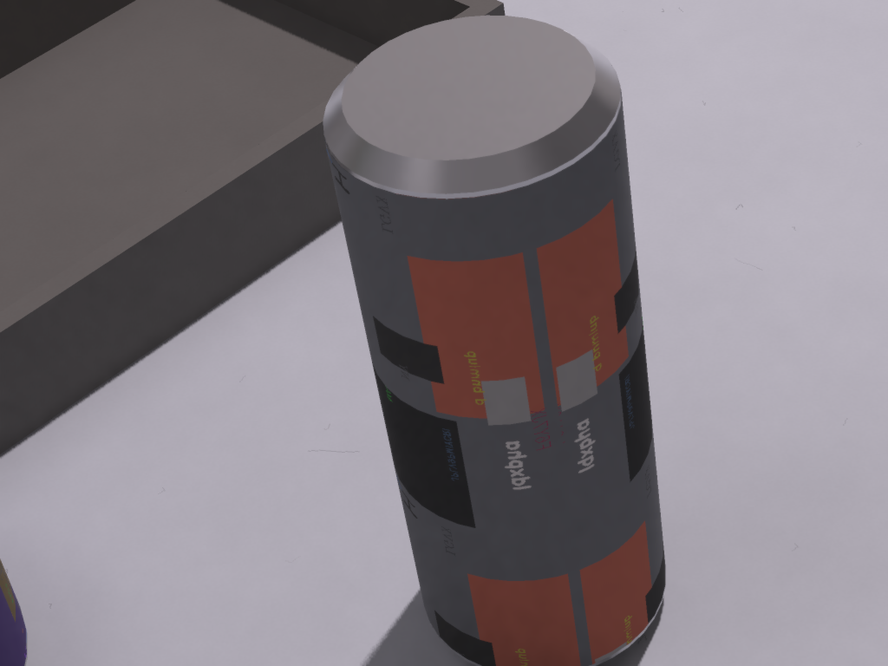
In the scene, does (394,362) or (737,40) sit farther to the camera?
(737,40)

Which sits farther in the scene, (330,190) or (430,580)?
(330,190)

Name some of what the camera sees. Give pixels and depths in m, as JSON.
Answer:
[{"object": "can", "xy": [506, 333], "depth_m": 0.347}]

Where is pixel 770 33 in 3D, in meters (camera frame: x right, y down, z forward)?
(0.098, -0.090, 0.587)

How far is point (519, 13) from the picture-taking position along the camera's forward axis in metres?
0.615

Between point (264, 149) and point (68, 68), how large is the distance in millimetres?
129

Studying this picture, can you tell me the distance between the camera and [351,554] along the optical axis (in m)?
0.448

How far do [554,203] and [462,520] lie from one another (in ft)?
0.256

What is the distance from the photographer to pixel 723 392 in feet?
1.548

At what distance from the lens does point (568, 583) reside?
0.390 meters

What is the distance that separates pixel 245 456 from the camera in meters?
0.478

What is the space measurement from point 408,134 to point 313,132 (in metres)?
0.192

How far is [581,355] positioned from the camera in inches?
14.02

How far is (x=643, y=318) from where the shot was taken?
49.6cm

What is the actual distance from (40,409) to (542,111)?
20.6 centimetres

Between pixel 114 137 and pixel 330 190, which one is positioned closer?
pixel 330 190

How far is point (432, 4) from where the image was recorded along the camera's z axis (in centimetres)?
57.2

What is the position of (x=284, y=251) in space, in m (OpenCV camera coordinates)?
(-0.043, -0.022, 0.535)
